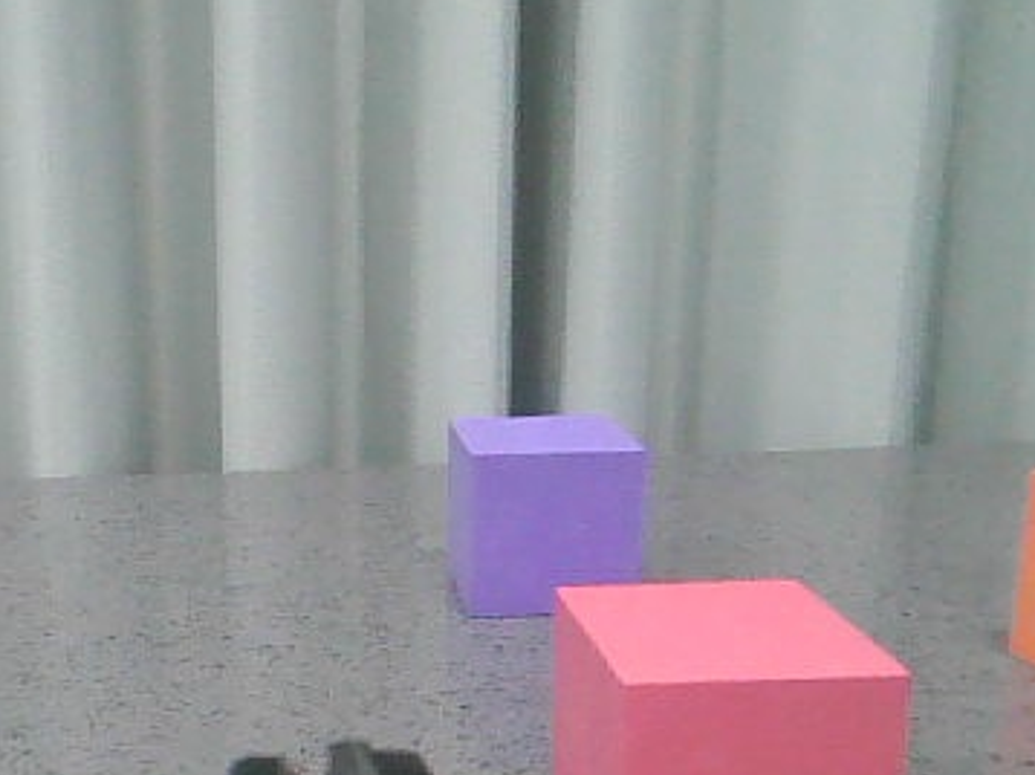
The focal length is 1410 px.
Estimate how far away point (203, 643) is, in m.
0.485
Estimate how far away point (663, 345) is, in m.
0.745
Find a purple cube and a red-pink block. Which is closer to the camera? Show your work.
Purple cube: at (544, 490), depth ≈ 49.5 cm
Red-pink block: at (732, 721), depth ≈ 29.4 cm
Depths: 29.4 < 49.5
Answer: red-pink block
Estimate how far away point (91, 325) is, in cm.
70.8
